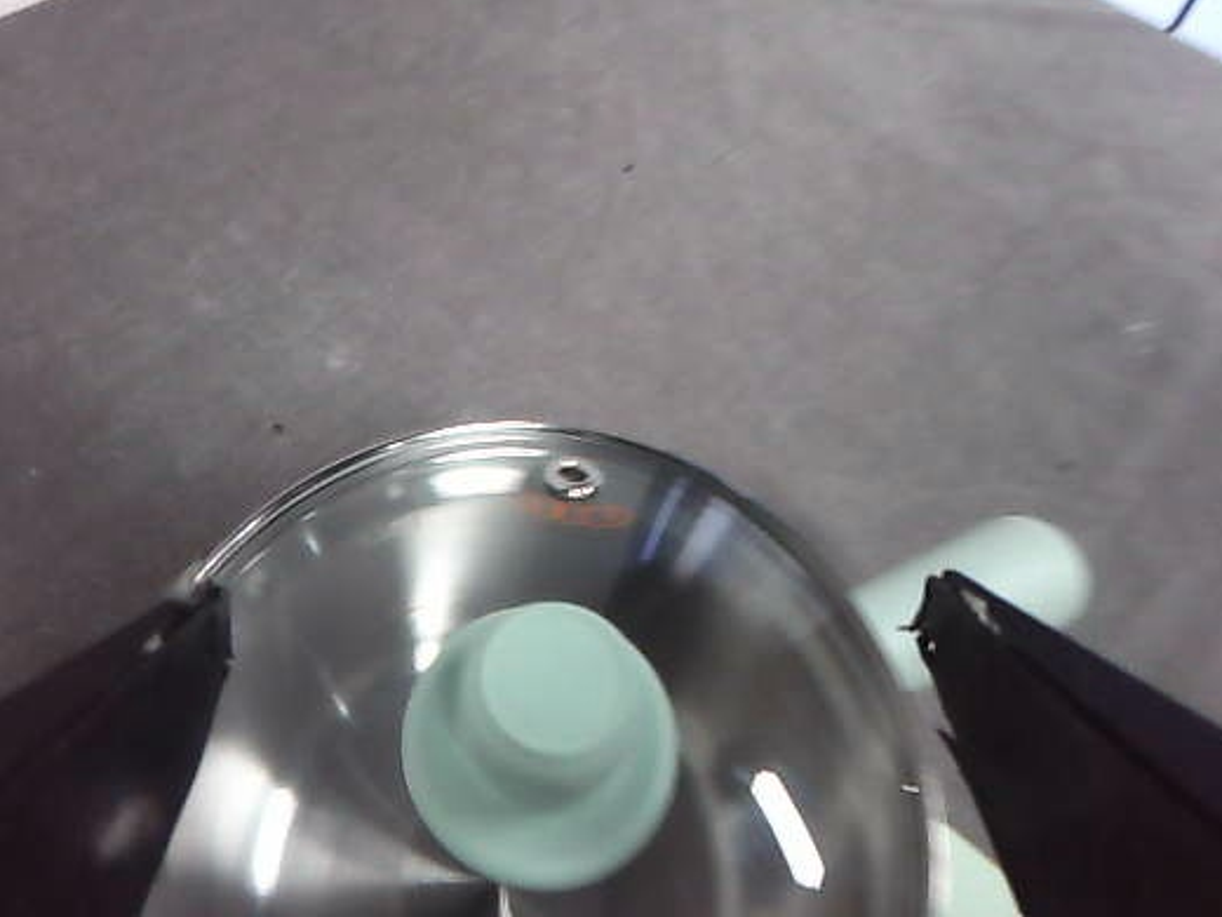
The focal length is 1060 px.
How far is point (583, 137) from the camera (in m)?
0.552
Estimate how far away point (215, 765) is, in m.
0.201
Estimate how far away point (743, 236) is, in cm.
52.3
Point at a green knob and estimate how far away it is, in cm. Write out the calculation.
Pixel: (536, 741)
Edges: (441, 649), (642, 850)
Span in pixels = sqrt((642 - 441)^2 + (850 - 649)^2) = 284 px
Real span: about 4.9 cm
Distance = focal length * real span / span in pixels = 1060 * 4.9 / 284 = 18.3 cm
